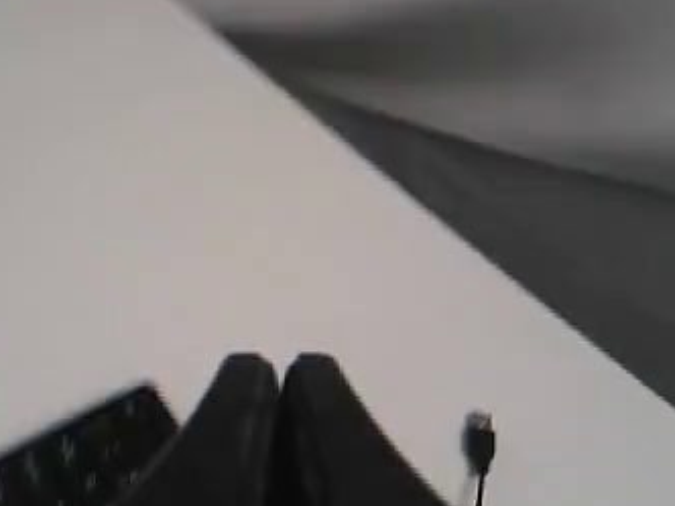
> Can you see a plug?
yes
